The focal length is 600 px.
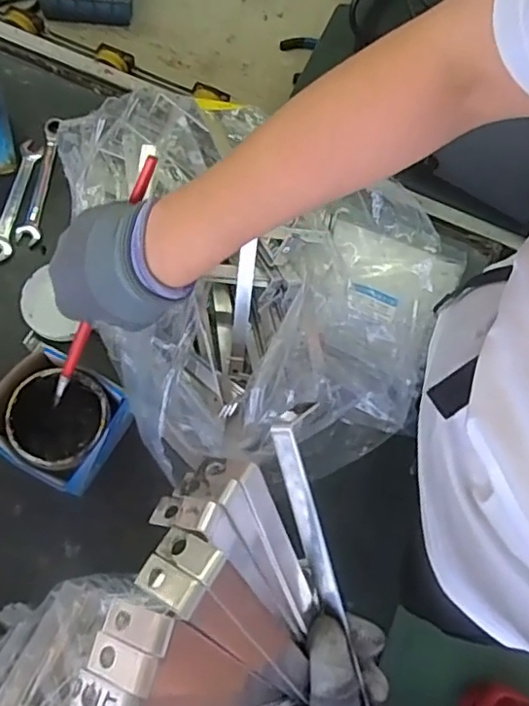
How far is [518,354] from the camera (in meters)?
0.372

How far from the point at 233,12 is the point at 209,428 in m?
0.689

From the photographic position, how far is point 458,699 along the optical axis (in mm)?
1304

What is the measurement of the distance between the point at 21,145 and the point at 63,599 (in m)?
0.504

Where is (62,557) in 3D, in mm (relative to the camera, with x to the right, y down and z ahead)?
(-191, 187, 599)

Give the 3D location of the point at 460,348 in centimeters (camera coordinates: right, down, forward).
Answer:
(14.7, -0.7, 46.2)

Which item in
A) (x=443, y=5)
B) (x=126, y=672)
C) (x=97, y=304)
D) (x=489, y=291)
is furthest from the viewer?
(x=489, y=291)

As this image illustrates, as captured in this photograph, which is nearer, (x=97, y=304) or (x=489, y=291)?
(x=97, y=304)

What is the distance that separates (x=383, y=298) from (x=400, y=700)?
0.989 m

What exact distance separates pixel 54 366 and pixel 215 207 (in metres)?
0.261

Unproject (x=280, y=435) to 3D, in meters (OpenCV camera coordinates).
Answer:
(0.009, 0.044, 0.356)

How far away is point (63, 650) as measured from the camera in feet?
1.657

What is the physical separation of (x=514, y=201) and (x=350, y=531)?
0.435 m

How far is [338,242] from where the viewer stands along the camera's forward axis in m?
0.694

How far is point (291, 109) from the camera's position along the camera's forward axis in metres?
0.348

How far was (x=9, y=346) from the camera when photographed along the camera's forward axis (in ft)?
2.111

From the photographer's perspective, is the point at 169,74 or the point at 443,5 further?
the point at 169,74

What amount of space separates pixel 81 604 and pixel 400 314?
414 millimetres

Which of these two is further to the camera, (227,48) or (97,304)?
(227,48)

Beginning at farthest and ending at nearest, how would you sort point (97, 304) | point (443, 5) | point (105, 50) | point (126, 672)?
point (105, 50)
point (97, 304)
point (443, 5)
point (126, 672)

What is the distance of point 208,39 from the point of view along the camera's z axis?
87.4 cm

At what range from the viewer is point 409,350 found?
2.195 feet

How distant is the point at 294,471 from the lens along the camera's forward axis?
358 mm
